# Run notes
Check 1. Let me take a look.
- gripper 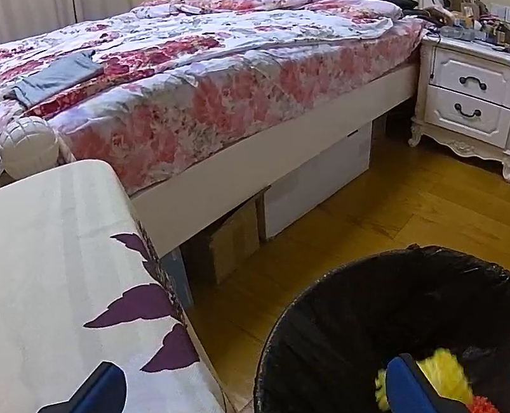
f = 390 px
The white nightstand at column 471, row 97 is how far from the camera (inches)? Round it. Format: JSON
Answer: {"answer_in": 57}
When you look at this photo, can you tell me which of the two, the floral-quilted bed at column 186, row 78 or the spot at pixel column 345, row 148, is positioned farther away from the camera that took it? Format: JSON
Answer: {"answer": "spot at pixel column 345, row 148"}
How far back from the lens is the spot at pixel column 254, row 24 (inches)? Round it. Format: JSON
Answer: {"answer_in": 43}
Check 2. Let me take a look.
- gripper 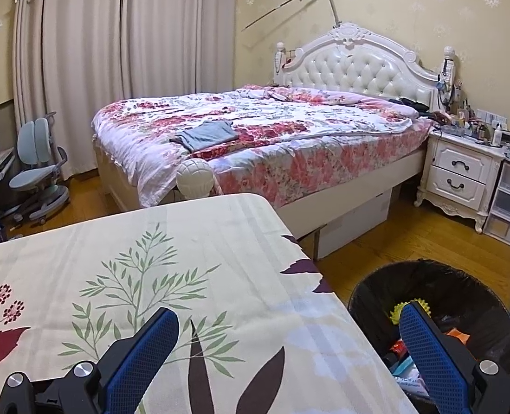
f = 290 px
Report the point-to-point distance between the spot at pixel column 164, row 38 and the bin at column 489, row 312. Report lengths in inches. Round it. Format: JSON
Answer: {"answer_in": 128}
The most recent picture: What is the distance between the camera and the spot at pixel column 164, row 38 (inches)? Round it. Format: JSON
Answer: {"answer_in": 100}
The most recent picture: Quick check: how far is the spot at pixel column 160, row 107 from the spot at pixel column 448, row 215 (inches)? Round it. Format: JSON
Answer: {"answer_in": 85}
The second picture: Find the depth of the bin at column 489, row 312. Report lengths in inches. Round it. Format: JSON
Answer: {"answer_in": 12}
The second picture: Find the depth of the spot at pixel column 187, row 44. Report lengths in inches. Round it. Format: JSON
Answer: {"answer_in": 107}
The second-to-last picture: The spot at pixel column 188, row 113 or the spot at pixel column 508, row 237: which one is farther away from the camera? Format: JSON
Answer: {"answer": "spot at pixel column 508, row 237"}
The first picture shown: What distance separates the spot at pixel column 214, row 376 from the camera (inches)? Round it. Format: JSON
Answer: {"answer_in": 7}
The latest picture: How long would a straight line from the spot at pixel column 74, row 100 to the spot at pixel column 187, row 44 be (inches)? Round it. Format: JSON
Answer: {"answer_in": 53}
